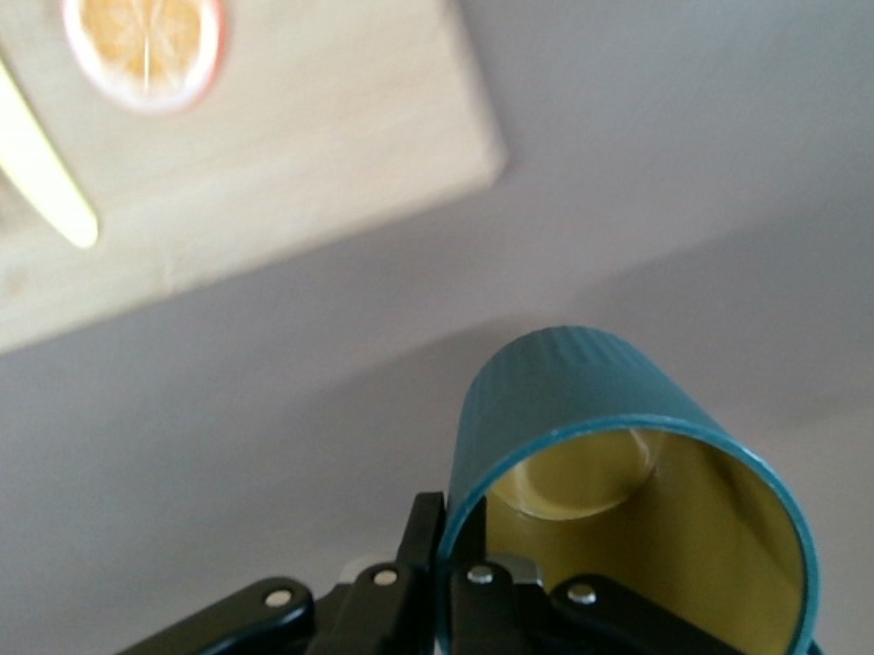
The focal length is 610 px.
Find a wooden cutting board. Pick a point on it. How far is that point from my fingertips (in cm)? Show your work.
Where the fingertips would meet: at (448, 526), depth ≈ 16.4 cm
Wooden cutting board: at (344, 120), depth ≈ 23.9 cm
Forward = object depth − fingertip depth = 23.9 − 16.4 = 7.5 cm
Right of the fingertips ≈ -4.6 cm
Down from the fingertips ≈ -13.2 cm
Total distance = √(forward² + right² + down²) = √(7.5² + (-4.6)² + (-13.2)²) = 15.9 cm
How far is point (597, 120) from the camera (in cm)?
25.7
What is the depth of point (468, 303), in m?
0.28
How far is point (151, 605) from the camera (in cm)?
30.5
